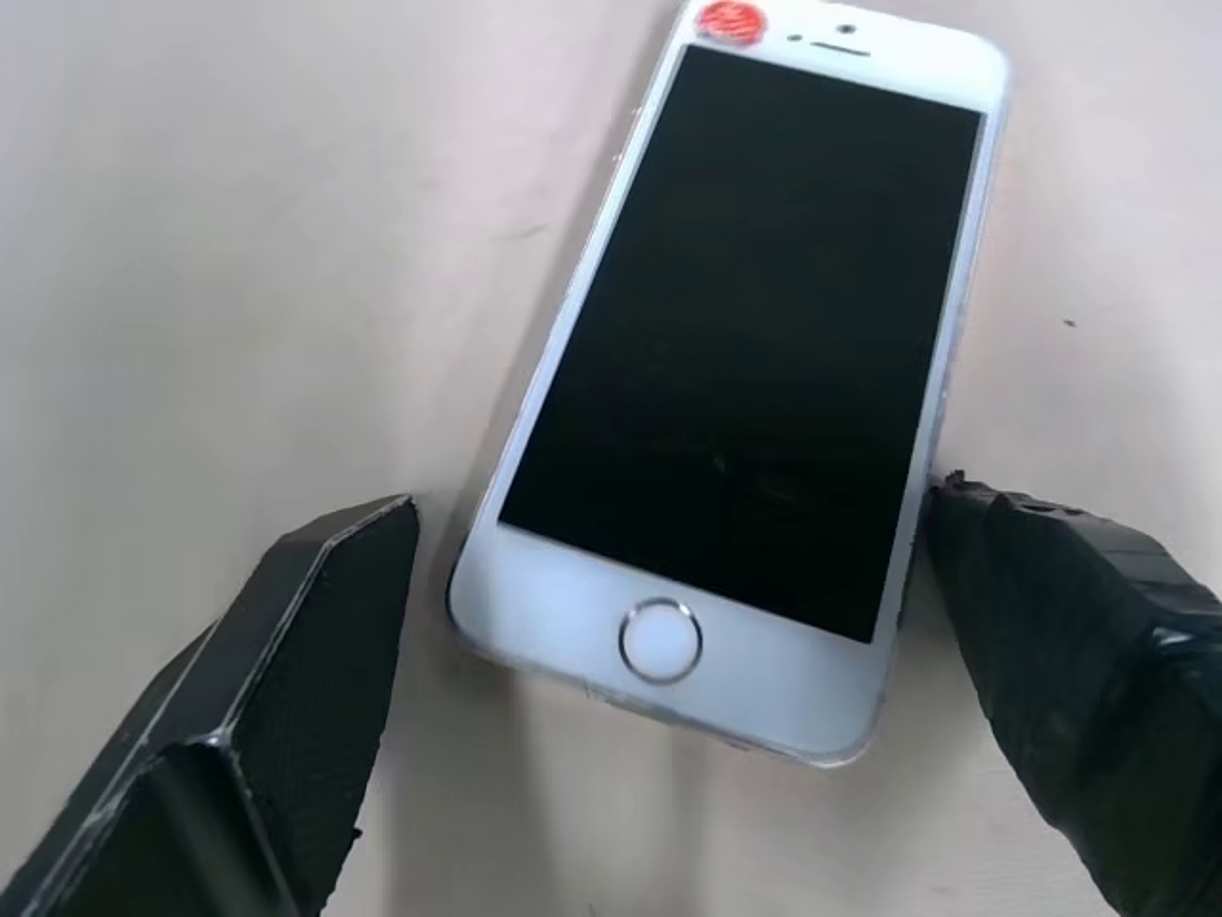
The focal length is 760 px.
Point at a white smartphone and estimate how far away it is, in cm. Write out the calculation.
Location: (690, 545)
Edges: (564, 296), (938, 414)
Size in pixels = √((938 − 564)² + (414 − 296)²) = 392 px
Real size ≈ 5.1 cm
Depth = focal length × real size ÷ size in pixels = 760 × 5.1 ÷ 392 = 9.9 cm
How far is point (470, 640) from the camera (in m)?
0.09
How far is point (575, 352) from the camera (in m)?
0.10
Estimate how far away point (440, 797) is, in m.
0.09
